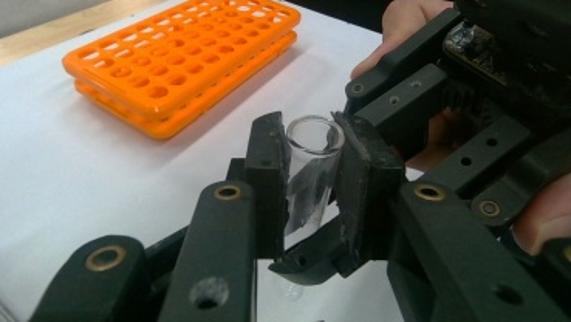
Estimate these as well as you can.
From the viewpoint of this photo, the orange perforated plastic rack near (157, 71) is 31 cm away.
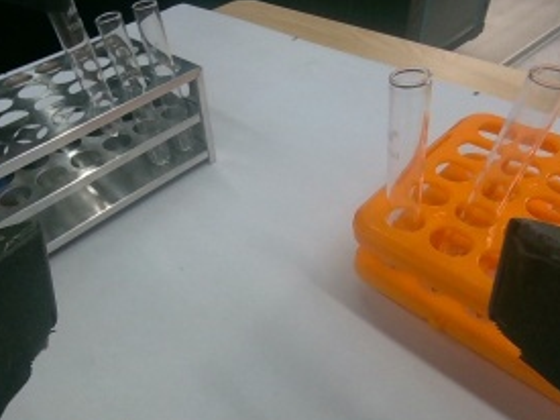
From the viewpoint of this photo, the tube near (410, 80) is 16 cm away.
